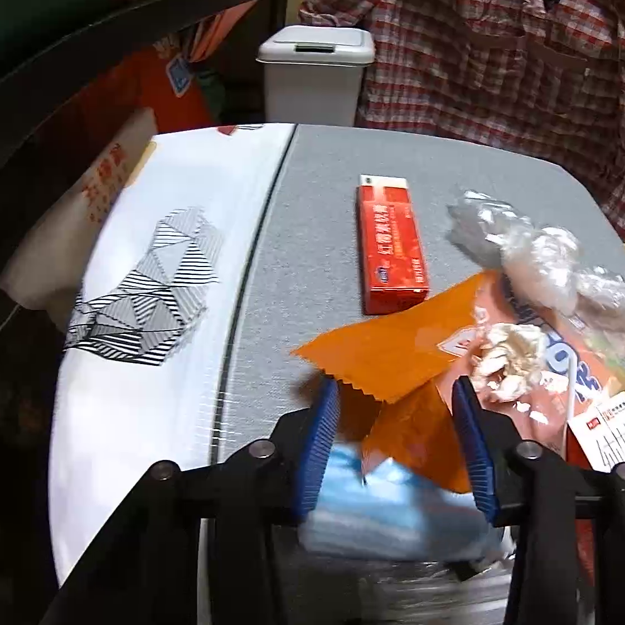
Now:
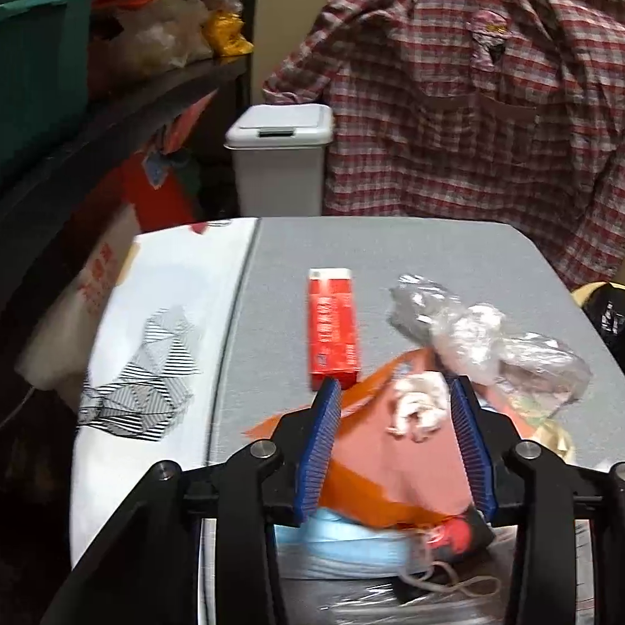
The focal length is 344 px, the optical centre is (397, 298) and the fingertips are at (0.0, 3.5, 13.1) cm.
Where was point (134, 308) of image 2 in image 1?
[144, 209]
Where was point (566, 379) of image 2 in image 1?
out of view
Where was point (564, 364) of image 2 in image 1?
out of view
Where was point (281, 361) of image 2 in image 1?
[323, 274]
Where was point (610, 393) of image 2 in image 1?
out of view
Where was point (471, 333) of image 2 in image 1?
[553, 251]
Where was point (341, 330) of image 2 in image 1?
[403, 242]
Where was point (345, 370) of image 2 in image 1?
[412, 288]
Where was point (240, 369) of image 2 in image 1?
[269, 281]
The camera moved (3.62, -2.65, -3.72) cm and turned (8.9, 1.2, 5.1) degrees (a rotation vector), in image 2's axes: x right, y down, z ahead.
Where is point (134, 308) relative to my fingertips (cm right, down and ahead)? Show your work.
Same point in image 1: (144, 209)
Lens distortion: too large to triangulate
Depth by eye ≈ 24.2 cm
Right of the camera ≈ -23.6 cm
Down from the camera ≈ 0.9 cm
Offset = (right, down, depth) − fingertips = (-23.6, 0.9, 24.2) − (0.0, 3.5, 13.1) = (-23.6, -2.6, 11.1) cm
Between the fingers? no
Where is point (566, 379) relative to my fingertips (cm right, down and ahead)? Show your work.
Same point in image 1: out of view, so can't triangulate
Depth by eye ≈ 24.1 cm
Right of the camera ≈ 13.3 cm
Down from the camera ≈ 6.4 cm
Offset = (right, down, depth) − fingertips = (13.3, 6.4, 24.1) − (0.0, 3.5, 13.1) = (13.3, 2.9, 11.0) cm
Between the fingers? no
